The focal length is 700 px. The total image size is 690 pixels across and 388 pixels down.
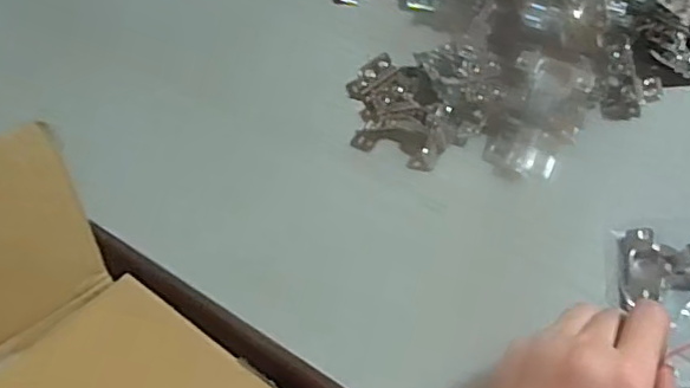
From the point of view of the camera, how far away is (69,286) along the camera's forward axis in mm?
449

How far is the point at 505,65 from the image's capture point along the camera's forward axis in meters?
0.527

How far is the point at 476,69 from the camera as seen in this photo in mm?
536

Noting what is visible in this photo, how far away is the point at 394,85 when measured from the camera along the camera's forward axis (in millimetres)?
533

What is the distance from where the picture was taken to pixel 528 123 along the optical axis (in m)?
0.499

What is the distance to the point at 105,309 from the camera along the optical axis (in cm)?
54.4

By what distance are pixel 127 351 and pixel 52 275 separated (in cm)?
14.3

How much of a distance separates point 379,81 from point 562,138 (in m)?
0.150

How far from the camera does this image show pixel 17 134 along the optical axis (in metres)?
0.389

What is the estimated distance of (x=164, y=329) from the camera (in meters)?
0.578

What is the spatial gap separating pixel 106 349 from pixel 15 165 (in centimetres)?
20.2

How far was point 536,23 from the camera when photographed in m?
0.528

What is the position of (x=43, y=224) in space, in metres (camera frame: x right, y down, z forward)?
(-0.159, 0.015, 0.421)

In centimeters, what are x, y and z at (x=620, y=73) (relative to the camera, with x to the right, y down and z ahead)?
(21.6, -9.4, 51.2)

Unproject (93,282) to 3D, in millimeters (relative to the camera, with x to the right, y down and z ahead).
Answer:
(-146, 52, 460)
